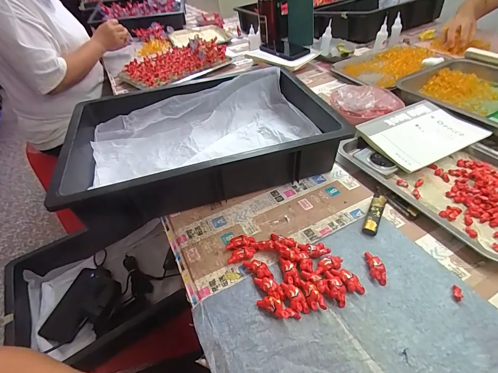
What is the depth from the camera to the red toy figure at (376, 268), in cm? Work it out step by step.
Edge pixels: (368, 252), (380, 285)
Actual span across the line of sight ≈ 4.4 cm
Span in the image = √((380 − 368)² + (285 − 252)²) = 35 px
Focal length ≈ 280 px
Depth = focal length × actual span / span in the image = 280 × 4.4 / 35 = 35.2 cm
